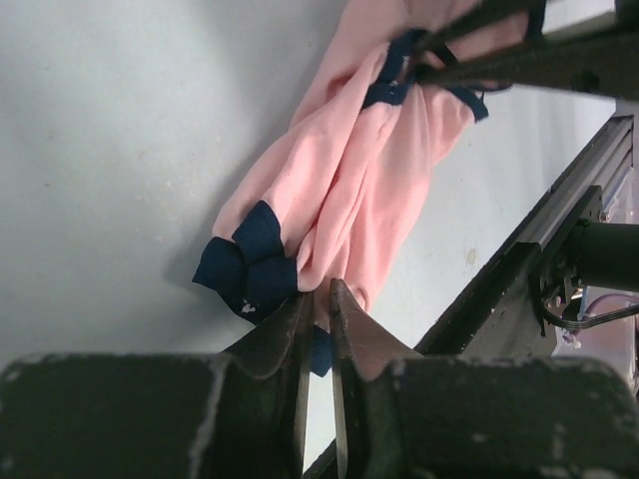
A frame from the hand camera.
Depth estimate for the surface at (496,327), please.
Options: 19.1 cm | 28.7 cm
28.7 cm
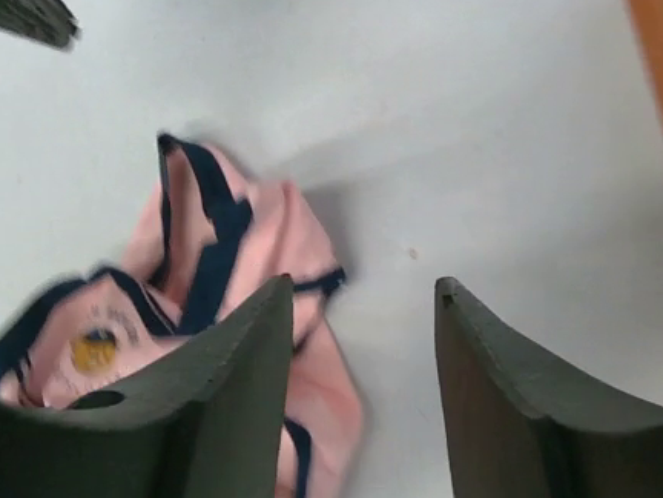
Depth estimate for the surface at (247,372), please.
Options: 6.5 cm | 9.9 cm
9.9 cm
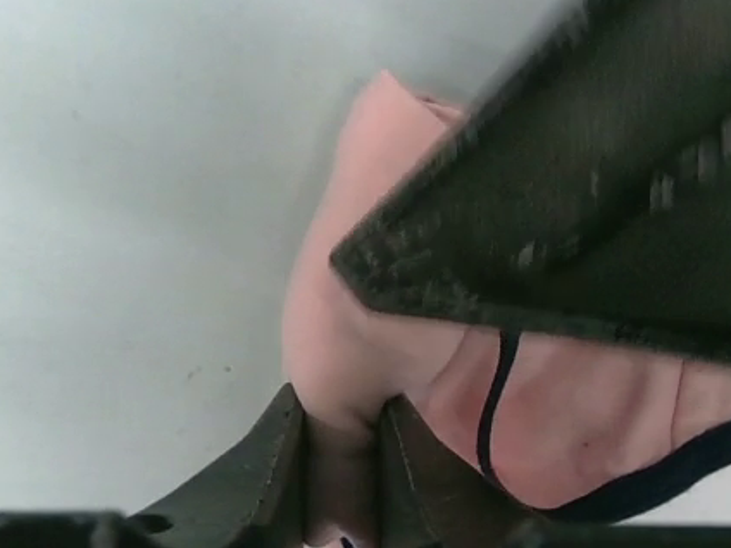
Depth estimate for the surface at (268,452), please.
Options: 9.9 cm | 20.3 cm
9.9 cm
